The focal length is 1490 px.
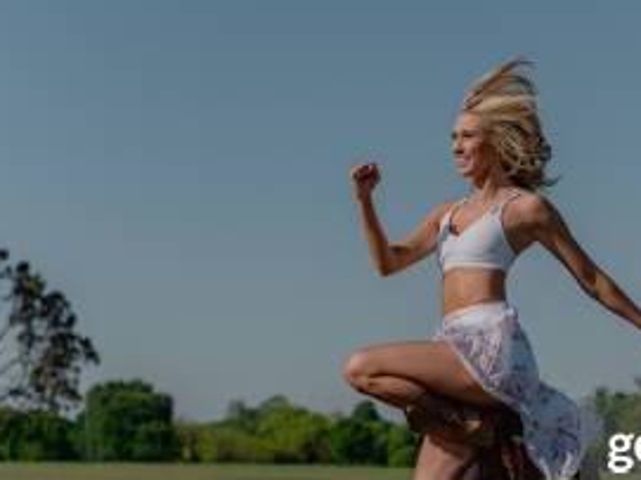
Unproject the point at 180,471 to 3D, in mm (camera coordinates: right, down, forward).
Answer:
(-4048, 6750, 43564)

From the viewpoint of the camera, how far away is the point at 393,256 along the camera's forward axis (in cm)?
560

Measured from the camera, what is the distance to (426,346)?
502cm

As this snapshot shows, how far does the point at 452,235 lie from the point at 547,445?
83 cm

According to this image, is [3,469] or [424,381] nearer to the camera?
[424,381]

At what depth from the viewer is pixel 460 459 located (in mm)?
5093

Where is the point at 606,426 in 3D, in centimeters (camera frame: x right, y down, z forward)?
(111, 72, 568)

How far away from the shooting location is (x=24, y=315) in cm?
4247

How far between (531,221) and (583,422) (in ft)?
2.44

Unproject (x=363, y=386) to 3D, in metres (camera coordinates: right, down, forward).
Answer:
(0.14, 0.49, 4.94)

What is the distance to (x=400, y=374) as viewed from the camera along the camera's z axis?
16.2 feet

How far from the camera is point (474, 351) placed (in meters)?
5.06

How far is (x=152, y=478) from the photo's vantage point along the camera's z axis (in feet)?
123

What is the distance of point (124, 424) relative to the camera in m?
49.1

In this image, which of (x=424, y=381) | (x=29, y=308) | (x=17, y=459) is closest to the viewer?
(x=424, y=381)

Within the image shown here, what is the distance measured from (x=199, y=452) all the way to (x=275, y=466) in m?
4.08

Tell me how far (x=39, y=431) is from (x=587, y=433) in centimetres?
4547

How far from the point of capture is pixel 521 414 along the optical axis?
5.16m

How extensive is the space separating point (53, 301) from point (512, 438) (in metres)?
38.3

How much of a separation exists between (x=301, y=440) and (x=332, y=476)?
7488 millimetres

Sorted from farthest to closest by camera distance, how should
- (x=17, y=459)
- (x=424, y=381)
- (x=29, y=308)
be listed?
1. (x=17, y=459)
2. (x=29, y=308)
3. (x=424, y=381)

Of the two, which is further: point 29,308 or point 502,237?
point 29,308
